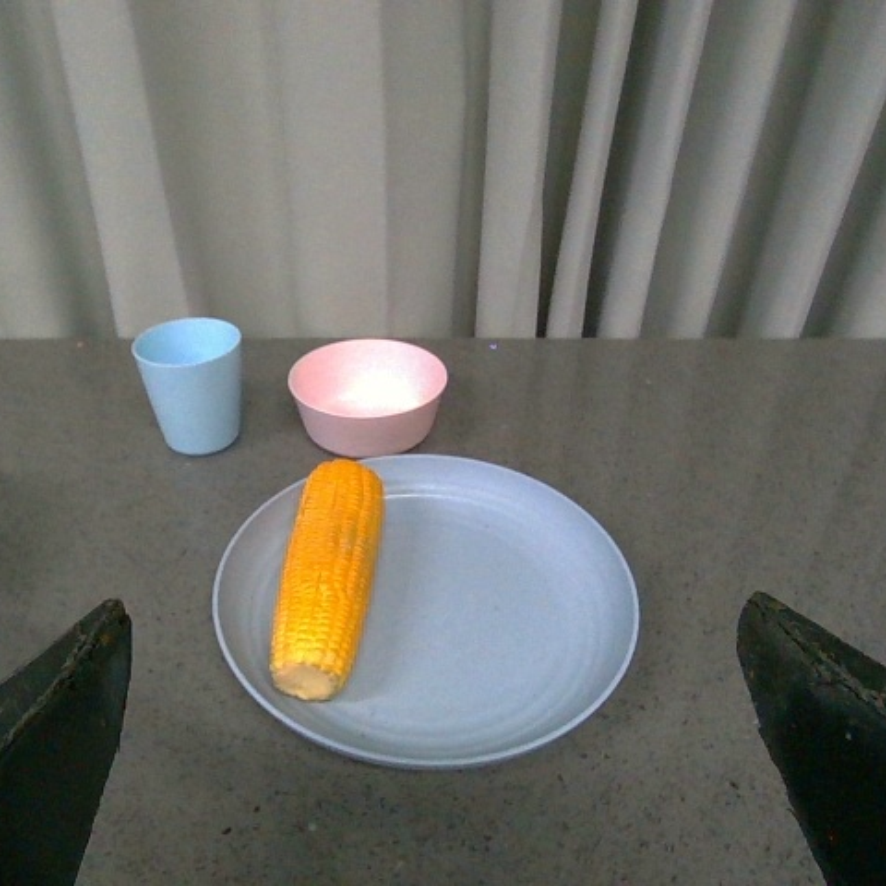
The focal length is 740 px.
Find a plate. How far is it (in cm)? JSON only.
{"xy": [501, 632], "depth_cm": 39.7}
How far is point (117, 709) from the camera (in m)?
0.09
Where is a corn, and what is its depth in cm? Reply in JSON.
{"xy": [327, 573], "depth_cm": 37.8}
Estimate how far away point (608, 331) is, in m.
0.71
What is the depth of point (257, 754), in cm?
34.3
